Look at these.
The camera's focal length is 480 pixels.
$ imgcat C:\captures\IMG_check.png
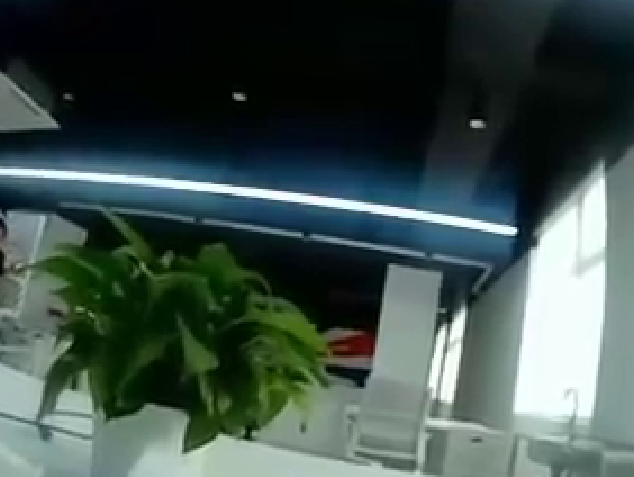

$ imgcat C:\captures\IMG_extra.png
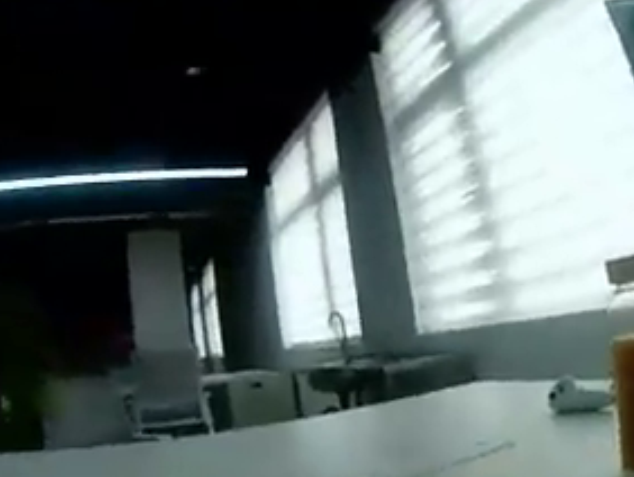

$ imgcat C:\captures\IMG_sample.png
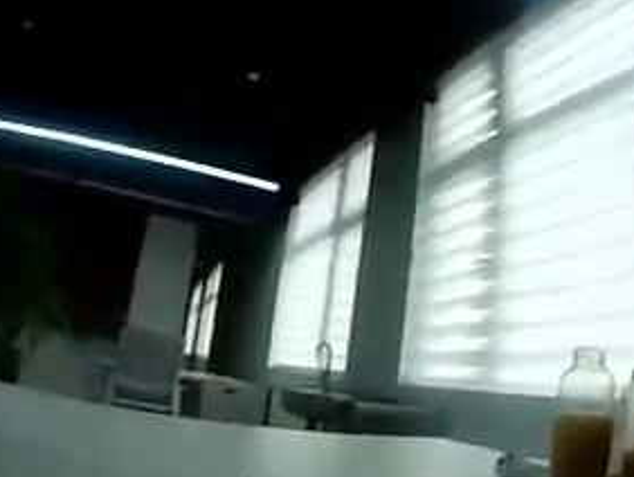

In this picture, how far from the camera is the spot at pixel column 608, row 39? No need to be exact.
163 centimeters
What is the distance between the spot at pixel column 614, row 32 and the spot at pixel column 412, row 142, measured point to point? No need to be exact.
153 centimeters
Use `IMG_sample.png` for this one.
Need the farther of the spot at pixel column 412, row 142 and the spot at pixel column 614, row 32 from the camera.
The spot at pixel column 412, row 142
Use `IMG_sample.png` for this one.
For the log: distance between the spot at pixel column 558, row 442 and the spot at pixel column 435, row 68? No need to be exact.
293 centimeters
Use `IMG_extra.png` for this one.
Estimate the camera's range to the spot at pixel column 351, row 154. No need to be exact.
314 centimeters
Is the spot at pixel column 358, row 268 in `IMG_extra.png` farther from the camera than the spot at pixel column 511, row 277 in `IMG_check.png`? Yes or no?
No
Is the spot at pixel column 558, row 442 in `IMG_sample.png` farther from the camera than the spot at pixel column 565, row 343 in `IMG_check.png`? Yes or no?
No
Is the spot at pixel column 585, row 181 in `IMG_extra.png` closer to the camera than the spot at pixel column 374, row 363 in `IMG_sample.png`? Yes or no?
Yes
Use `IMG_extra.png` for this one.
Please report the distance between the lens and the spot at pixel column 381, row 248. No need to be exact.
279 centimeters
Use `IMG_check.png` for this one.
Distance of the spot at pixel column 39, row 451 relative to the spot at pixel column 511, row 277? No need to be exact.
481 centimeters
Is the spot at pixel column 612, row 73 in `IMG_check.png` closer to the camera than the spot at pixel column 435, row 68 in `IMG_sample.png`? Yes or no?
Yes
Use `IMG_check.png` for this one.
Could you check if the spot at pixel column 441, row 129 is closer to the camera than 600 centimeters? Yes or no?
Yes
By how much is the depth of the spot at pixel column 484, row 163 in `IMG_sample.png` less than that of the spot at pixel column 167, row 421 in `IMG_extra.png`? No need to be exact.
57 centimeters
